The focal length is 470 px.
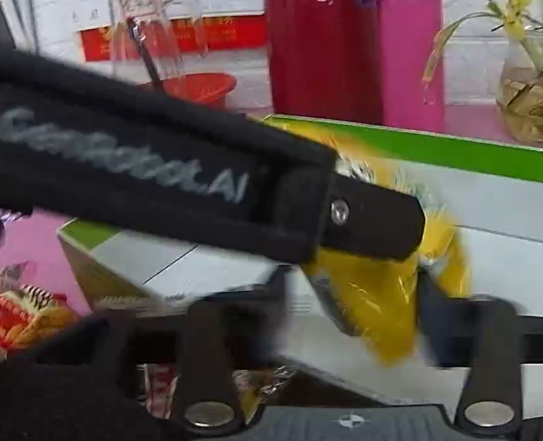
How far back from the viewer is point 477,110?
0.53 metres

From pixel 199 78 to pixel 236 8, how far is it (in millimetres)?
106

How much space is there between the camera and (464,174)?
11.84 inches

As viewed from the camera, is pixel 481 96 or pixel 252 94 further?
pixel 252 94

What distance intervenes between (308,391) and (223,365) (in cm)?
9.2

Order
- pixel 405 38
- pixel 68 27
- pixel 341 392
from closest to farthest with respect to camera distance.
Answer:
1. pixel 341 392
2. pixel 405 38
3. pixel 68 27

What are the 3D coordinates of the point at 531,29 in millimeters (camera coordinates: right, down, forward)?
(241, -177, 372)

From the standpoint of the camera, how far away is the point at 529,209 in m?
0.28

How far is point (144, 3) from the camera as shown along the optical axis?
0.50 m

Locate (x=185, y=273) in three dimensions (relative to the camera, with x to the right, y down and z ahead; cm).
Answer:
(-5.9, 3.7, 32.2)

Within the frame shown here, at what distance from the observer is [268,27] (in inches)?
19.61

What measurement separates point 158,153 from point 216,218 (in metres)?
0.01

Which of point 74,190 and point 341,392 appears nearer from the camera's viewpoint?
point 74,190

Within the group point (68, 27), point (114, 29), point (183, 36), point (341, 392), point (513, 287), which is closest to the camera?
point (341, 392)

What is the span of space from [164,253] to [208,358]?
0.855 feet

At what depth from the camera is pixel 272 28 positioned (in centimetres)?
49.3

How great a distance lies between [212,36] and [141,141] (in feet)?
2.01

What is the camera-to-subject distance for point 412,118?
42.9 centimetres

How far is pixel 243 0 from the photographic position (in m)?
0.56

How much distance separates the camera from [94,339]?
8.4 centimetres

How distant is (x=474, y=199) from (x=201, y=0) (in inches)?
18.20

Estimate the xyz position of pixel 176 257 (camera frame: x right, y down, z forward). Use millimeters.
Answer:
(-68, 27, 337)

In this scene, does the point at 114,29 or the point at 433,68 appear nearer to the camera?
the point at 433,68
